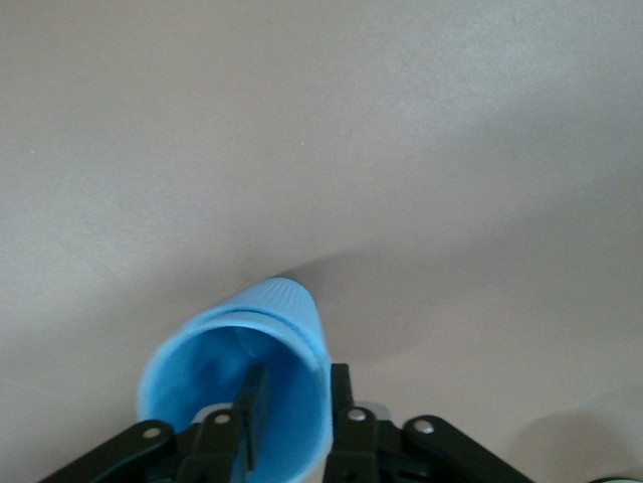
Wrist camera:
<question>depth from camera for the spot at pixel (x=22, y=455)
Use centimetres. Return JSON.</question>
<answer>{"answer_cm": 30.7}</answer>
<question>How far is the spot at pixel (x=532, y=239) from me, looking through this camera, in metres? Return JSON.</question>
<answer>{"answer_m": 0.270}</answer>
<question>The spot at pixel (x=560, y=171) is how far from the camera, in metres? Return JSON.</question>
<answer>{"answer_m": 0.262}</answer>
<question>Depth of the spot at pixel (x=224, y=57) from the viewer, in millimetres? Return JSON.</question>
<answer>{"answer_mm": 252}</answer>
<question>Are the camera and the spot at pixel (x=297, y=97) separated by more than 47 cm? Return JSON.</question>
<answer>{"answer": false}</answer>
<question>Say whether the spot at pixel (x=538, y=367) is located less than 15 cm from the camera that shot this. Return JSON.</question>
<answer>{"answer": false}</answer>
